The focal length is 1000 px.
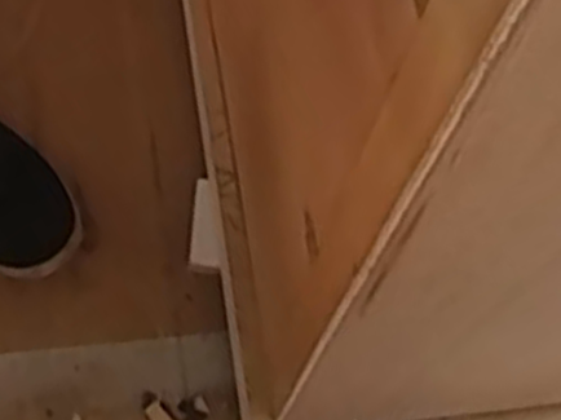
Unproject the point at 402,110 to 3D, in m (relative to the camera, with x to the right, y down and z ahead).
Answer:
(0.045, -0.037, 0.374)

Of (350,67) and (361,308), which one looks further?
(361,308)

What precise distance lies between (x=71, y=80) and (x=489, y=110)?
0.65 metres

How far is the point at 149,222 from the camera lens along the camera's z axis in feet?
2.83

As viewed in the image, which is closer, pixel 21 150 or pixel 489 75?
pixel 489 75

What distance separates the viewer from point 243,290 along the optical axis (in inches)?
30.55

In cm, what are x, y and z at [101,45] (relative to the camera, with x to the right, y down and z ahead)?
(-17.1, -15.6, 93.4)

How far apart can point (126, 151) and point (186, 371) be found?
0.683 feet

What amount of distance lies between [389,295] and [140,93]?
1.586 feet

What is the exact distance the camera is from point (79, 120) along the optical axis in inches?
35.33

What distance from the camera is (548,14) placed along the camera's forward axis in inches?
11.20

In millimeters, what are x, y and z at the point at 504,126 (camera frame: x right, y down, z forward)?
(76, -29, 345)

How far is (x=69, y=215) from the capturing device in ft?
2.71

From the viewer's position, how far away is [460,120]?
0.34 metres

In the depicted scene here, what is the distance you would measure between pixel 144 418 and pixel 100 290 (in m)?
0.11

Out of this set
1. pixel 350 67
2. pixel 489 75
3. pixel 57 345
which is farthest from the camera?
pixel 57 345

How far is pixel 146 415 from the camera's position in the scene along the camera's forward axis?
2.621 feet

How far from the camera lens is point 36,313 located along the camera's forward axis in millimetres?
819

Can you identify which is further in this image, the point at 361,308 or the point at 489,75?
the point at 361,308

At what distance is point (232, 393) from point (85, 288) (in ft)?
0.49

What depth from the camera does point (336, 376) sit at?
63.6 cm

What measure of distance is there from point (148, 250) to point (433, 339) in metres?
0.34

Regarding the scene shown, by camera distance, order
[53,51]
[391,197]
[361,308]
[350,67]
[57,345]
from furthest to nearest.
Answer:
[53,51] → [57,345] → [361,308] → [350,67] → [391,197]
